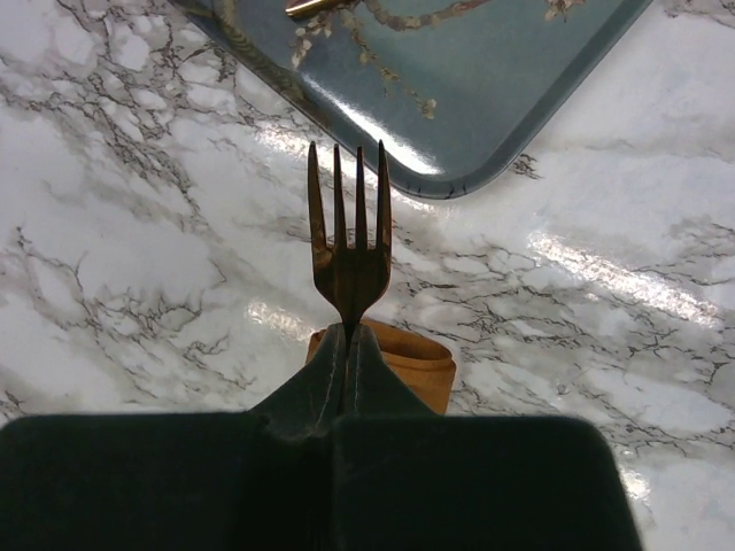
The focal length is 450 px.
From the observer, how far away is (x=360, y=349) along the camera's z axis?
12.0cm

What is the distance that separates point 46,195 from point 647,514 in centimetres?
42.0

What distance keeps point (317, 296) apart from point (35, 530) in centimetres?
24.2

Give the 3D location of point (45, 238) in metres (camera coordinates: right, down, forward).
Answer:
(-0.223, -0.027, 0.305)

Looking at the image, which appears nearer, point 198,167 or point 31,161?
point 198,167

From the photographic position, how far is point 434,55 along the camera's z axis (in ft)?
0.79

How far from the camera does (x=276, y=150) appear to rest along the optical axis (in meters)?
0.27

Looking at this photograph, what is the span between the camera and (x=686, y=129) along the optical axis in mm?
226

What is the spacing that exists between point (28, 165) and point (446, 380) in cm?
30.9

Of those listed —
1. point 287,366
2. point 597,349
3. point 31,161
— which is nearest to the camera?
point 597,349

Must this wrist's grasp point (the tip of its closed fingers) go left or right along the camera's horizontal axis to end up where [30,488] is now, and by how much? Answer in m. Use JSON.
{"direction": "left", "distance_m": 0.018}

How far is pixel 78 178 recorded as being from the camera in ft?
0.97

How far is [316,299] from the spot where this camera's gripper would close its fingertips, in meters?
0.13

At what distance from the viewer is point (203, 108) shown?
0.28 metres

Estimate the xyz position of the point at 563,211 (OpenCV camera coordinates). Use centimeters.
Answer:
(10.3, -3.5, 24.1)

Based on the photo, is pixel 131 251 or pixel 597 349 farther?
pixel 131 251

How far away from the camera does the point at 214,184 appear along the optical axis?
278 mm

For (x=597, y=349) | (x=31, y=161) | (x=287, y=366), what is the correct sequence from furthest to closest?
1. (x=31, y=161)
2. (x=287, y=366)
3. (x=597, y=349)

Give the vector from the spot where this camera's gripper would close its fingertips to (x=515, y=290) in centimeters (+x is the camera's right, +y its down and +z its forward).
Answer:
(8.6, -1.2, 10.0)

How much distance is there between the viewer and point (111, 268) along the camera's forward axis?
29.7 centimetres

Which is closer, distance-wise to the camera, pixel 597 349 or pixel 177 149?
pixel 597 349

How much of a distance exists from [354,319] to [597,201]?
166mm

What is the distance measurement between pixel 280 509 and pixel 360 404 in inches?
1.33

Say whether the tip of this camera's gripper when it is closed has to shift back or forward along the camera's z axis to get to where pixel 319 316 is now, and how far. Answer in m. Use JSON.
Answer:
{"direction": "forward", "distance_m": 0.123}

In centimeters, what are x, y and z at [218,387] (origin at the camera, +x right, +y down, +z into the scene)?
(-9.8, 7.1, 28.9)

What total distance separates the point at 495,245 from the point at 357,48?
13.3 centimetres

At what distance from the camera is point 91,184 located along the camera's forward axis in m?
0.29
